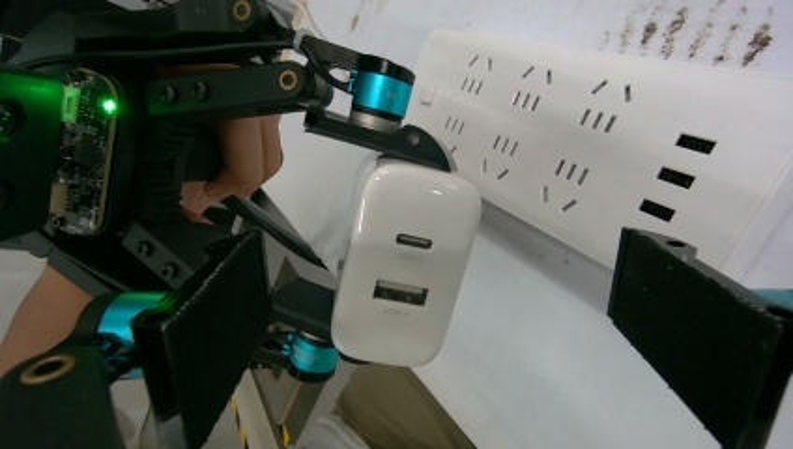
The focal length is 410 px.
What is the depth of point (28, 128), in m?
0.089
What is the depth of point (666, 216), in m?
0.156
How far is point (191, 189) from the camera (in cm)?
16.8
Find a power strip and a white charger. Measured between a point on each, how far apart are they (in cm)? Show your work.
Power strip: pixel (605, 143), depth: about 17.9 cm
White charger: pixel (419, 206), depth: about 7.6 cm
Difference in the image plane: about 9.4 cm
Depth difference = 17.9 - 7.6 = 10.3 cm
Straight-line distance = sqrt(difference in the image plane^2 + depth difference^2) = sqrt(9.4^2 + 10.3^2) = 13.9 cm
